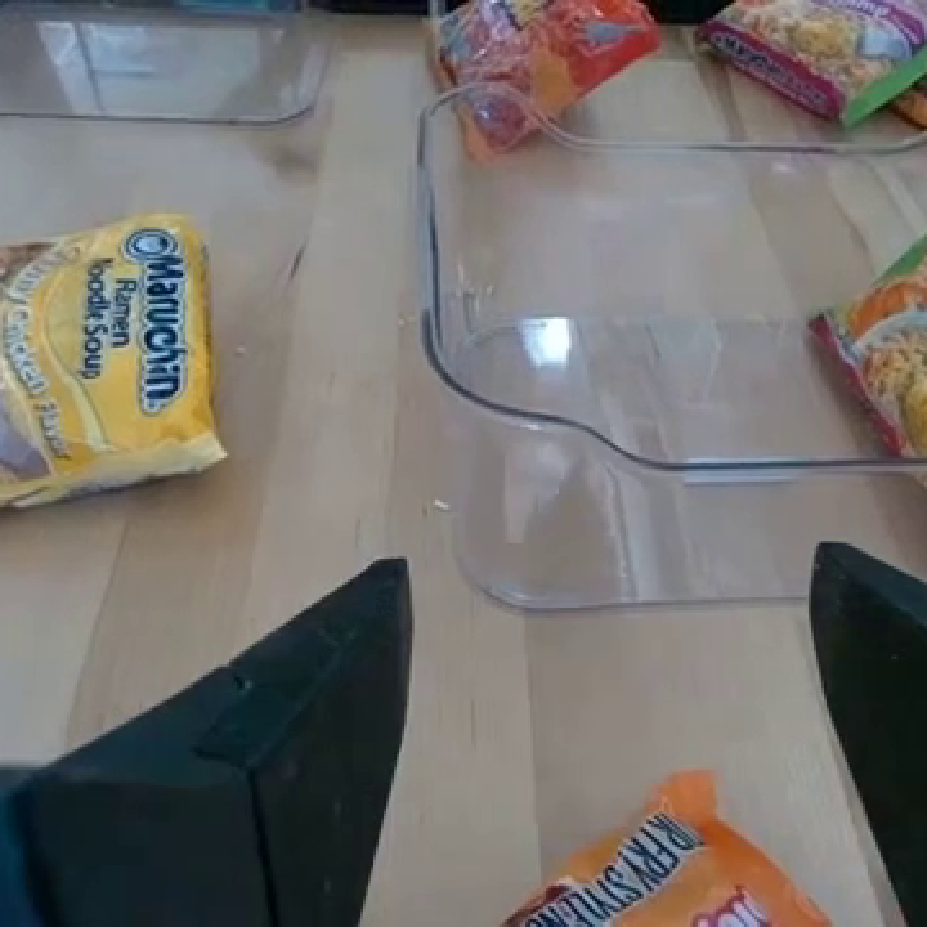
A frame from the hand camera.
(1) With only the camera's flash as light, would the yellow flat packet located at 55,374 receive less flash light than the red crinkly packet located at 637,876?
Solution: yes
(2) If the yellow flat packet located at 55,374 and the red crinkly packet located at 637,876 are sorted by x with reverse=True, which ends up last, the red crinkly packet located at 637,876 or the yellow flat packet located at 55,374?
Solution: the yellow flat packet
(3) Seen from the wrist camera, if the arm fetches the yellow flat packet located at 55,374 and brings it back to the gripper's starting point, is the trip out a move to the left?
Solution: yes
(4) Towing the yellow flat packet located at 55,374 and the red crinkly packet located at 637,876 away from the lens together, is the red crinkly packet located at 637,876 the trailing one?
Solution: yes
